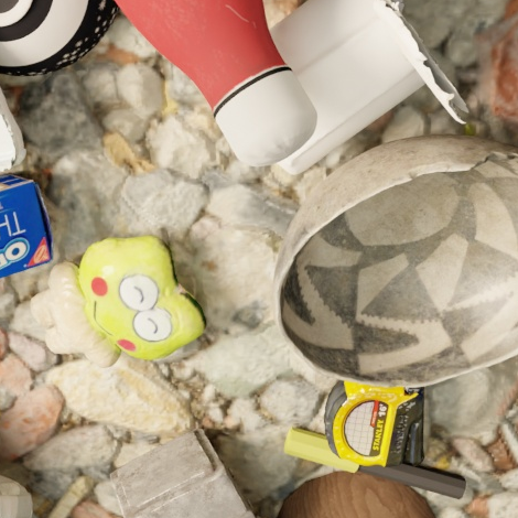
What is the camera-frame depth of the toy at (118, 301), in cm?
66.2
